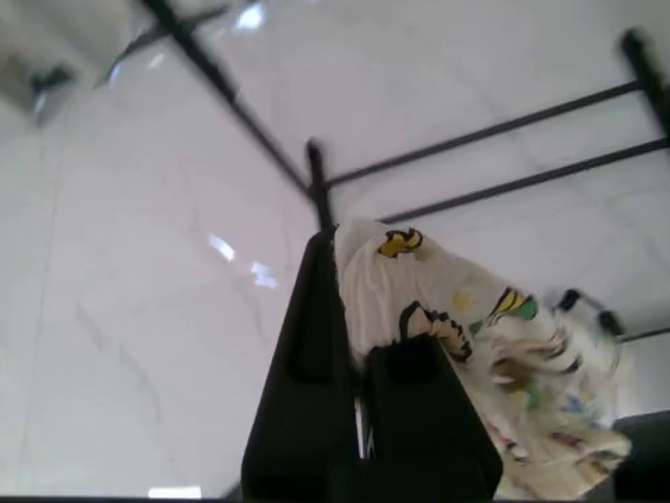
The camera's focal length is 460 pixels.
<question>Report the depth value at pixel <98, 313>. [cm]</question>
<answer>119.3cm</answer>
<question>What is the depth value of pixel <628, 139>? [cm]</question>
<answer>94.0cm</answer>
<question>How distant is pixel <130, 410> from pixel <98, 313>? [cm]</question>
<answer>29.4cm</answer>
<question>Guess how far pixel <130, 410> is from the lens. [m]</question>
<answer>1.060m</answer>
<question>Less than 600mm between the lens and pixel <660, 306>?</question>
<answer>no</answer>
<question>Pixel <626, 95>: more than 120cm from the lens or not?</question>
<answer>no</answer>
